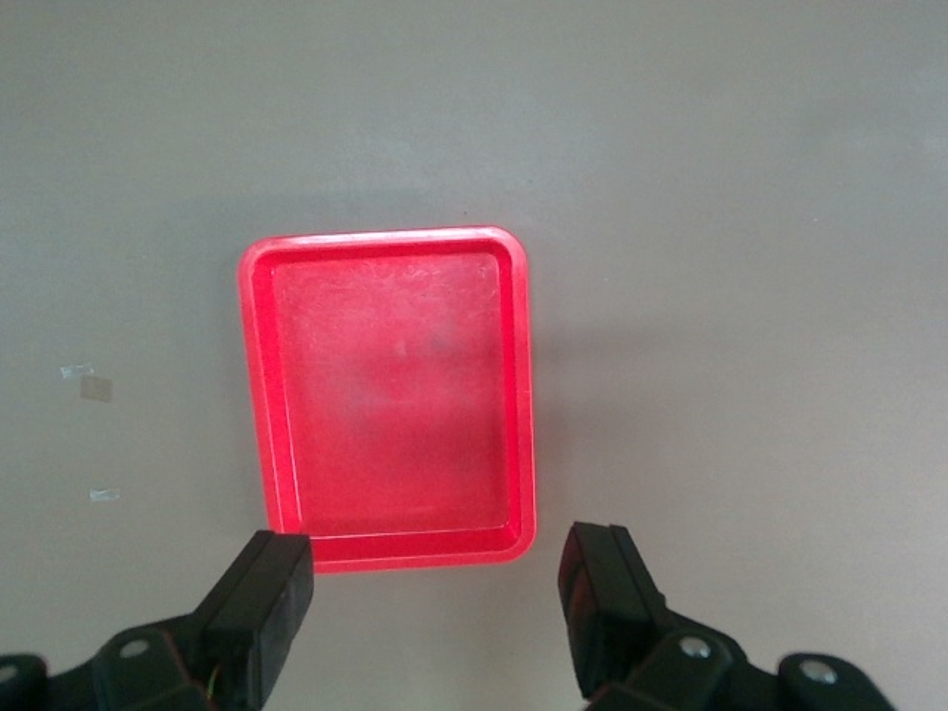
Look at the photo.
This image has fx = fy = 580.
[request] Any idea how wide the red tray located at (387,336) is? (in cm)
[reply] 26.4
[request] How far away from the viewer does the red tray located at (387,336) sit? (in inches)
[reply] 22.2
